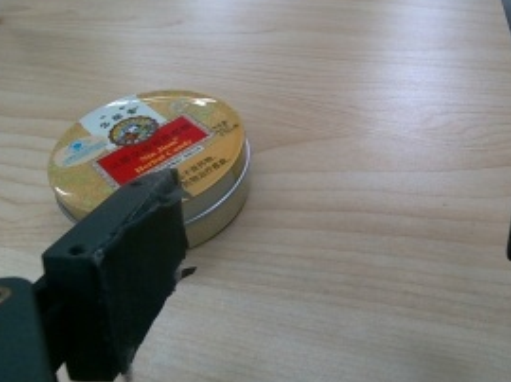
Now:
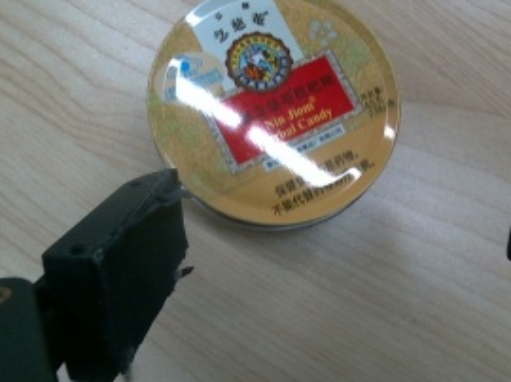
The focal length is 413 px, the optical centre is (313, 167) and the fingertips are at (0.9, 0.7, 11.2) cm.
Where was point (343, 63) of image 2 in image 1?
[196, 116]
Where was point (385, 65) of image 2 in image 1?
[226, 108]
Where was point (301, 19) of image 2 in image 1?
[162, 104]
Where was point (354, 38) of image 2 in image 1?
[202, 103]
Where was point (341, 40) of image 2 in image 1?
[193, 106]
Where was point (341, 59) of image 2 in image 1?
[194, 114]
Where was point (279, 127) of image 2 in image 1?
[151, 158]
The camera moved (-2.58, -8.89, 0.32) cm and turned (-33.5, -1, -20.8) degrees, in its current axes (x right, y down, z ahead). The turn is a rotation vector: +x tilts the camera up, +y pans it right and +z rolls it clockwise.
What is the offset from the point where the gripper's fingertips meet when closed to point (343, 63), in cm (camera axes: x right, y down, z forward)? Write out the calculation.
Same point in image 1: (196, 116)
Lens distortion: small
Corrected for the turn = (196, 116) rotated by (33.5, 1, 20.8) degrees = (254, -237)
Shift in y = -237 − 63 = -300 px
Pixels from centre = -237 − 167 = -404 px
Depth = (focal length × move down − pixels from centre × move ahead) / shift = (413 × (-8.89) − (-404) × 0.32) / (-300) = (-3671.57 − (-129.28)) / (-300) = -3542.29 / (-300) = 11.8 cm
Right of the camera = (x − centre x) × depth / focal length = (343 − 313) × 11.8 / 413 = 0.9 cm
Down from the camera = (y − centre y) × depth / focal length = (63 − 167) × 11.8 / 413 = -3.0 cm
From the fingertips = (right, down, depth) − fingertips = (0.9, -3.0, 11.8) − (0.9, 0.7, 11.2) = (0.0, -3.7, 0.6) cm
Would the fingertips close on that exact spot? no
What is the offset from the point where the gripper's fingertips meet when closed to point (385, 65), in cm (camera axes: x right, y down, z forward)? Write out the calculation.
Same point in image 1: (226, 108)
Lens distortion: small
Corrected for the turn = (226, 108) rotated by (33.5, 1, 20.8) degrees = (295, -234)
Shift in y = -234 − 65 = -299 px
Pixels from centre = -234 − 167 = -401 px
Depth = (focal length × move down − pixels from centre × move ahead) / shift = (413 × (-8.89) − (-401) × 0.32) / (-299) = (-3671.57 − (-128.32)) / (-299) = -3543.25 / (-299) = 11.9 cm
Right of the camera = (x − centre x) × depth / focal length = (385 − 313) × 11.9 / 413 = 2.1 cm
Down from the camera = (y − centre y) × depth / focal length = (65 − 167) × 11.9 / 413 = -2.9 cm
From the fingertips = (right, down, depth) − fingertips = (2.1, -2.9, 11.9) − (0.9, 0.7, 11.2) = (1.2, -3.6, 0.7) cm
Would the fingertips close on that exact spot? no
